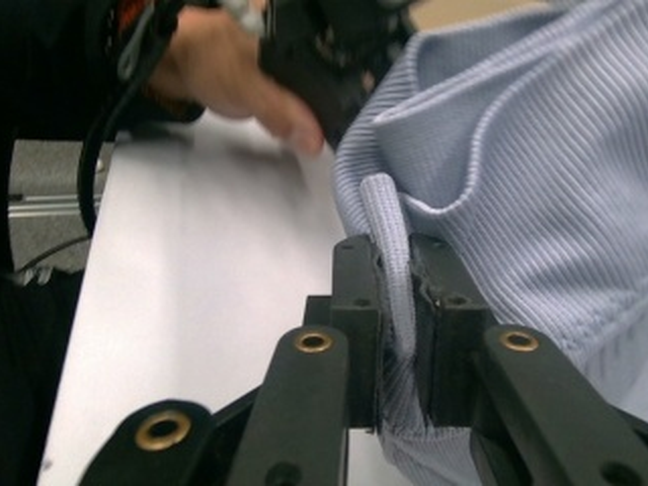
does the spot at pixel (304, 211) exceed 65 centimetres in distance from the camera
No.
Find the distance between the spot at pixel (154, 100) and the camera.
Approx. 28.3 centimetres.
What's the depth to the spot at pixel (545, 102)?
Approx. 9.8 centimetres.
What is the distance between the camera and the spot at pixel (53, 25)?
Approx. 26.3 centimetres.
